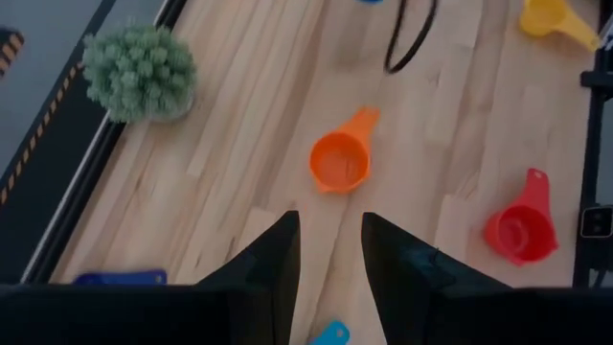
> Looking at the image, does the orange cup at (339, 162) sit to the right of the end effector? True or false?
true
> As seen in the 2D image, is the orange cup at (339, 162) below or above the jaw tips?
The orange cup at (339, 162) appears above the jaw tips in the 2D image.
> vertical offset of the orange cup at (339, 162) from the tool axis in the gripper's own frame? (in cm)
Shift 8.9 cm down.
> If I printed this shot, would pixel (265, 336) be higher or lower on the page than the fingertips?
In the shot, pixel (265, 336) appears lower than the fingertips.
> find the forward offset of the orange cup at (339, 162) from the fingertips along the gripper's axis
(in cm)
Estimated 36.1 cm.
